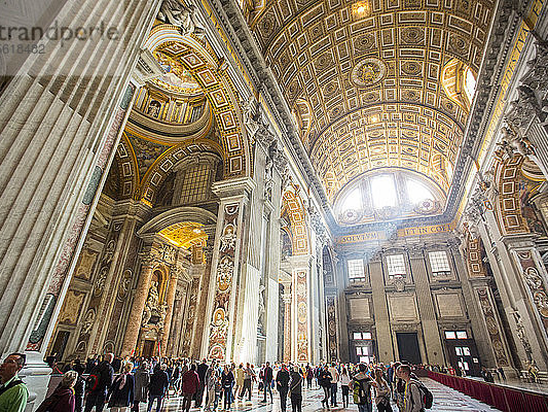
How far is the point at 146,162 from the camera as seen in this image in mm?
12181

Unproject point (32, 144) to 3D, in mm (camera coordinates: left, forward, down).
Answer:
(2433, 3061, -616)

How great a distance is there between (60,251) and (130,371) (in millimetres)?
2244

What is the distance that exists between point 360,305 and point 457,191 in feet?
32.3

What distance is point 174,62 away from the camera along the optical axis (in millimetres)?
9344

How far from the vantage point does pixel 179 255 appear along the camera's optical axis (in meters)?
13.7

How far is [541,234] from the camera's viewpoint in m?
13.7

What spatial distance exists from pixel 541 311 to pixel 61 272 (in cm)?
1424

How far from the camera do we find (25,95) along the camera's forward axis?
311 centimetres

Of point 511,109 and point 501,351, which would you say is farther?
point 501,351

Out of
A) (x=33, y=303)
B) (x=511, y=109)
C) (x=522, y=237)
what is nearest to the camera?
(x=33, y=303)

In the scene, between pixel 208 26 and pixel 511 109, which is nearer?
pixel 208 26

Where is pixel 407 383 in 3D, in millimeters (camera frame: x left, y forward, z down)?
(-1288, 2883, 1709)

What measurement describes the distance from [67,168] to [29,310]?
1462 millimetres

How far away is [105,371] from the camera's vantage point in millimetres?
4365

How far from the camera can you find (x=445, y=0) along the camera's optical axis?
11.6 metres

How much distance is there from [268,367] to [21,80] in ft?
23.5

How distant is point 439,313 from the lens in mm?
19307

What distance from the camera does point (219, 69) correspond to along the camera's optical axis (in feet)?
28.4

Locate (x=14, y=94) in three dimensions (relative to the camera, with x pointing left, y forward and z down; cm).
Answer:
(260, 306, -112)

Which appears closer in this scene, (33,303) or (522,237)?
(33,303)

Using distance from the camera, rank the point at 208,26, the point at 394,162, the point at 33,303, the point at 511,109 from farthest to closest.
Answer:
the point at 394,162
the point at 511,109
the point at 208,26
the point at 33,303

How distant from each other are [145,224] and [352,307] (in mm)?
15688
